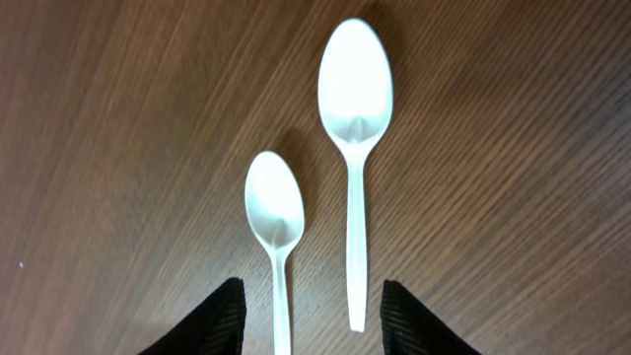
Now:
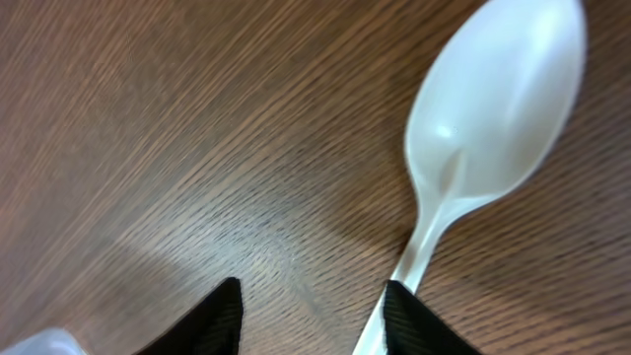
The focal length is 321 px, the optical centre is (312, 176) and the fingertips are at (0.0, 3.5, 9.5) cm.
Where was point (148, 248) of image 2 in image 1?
[152, 320]
